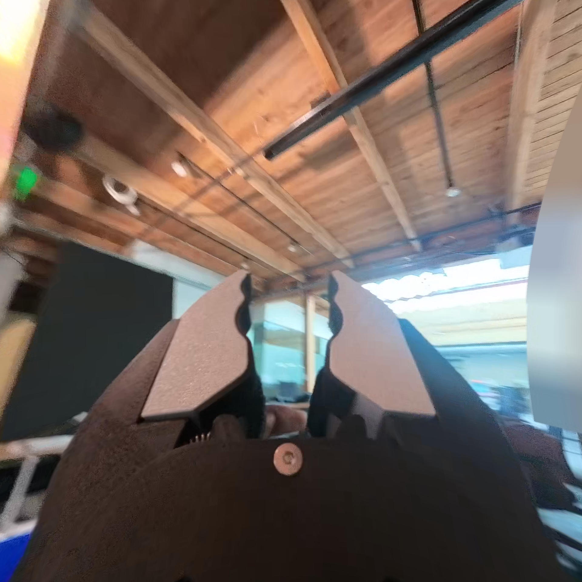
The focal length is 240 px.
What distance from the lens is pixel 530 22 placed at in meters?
1.629

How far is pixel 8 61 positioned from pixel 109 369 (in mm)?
2286

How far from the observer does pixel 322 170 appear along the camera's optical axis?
10.023 feet

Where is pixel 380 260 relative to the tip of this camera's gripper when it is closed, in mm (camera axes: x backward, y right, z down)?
(-4680, 1770, -586)

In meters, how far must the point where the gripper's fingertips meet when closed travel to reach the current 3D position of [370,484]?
0.109

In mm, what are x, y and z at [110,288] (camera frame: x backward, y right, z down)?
(-637, -470, -7)

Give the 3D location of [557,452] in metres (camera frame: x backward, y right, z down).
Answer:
(-1.423, 1.552, 0.943)

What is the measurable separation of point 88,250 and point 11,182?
3312 millimetres

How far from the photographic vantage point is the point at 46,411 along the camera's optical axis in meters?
0.451

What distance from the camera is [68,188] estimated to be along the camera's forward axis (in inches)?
135.88

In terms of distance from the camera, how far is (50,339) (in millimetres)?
500

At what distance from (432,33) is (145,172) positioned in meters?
3.142

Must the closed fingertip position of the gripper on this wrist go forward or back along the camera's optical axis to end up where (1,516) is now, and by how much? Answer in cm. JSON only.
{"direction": "forward", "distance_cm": 99.8}

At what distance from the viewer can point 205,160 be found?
2.971 meters

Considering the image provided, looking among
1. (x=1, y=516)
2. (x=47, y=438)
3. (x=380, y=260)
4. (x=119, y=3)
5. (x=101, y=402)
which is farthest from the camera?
(x=380, y=260)

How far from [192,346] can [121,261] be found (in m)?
0.772

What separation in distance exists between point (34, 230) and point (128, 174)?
183.7 centimetres

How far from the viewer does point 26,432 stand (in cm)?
42.2

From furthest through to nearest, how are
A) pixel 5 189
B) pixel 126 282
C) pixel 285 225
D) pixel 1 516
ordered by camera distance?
pixel 285 225 → pixel 5 189 → pixel 1 516 → pixel 126 282

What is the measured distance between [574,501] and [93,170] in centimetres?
529.9

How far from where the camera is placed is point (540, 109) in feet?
7.496

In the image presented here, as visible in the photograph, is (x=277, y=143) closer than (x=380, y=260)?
Yes

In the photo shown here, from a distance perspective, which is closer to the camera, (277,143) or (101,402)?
(101,402)

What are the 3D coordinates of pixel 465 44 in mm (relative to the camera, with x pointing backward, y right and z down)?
(-1866, 1333, -1885)

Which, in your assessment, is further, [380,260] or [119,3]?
[380,260]

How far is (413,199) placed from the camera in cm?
346.8

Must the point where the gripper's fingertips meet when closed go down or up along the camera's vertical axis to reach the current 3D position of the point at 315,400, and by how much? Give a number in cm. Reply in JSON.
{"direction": "down", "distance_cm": 25.5}
